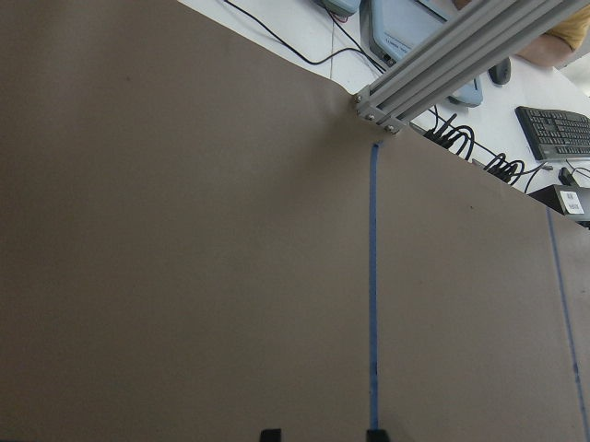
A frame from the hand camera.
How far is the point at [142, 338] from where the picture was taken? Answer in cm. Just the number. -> 29.9
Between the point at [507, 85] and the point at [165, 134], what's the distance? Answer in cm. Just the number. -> 98.9
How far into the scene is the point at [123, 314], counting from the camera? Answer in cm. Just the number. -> 29.7
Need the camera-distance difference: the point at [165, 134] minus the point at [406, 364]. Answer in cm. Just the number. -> -6.8
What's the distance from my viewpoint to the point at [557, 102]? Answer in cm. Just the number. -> 122.5
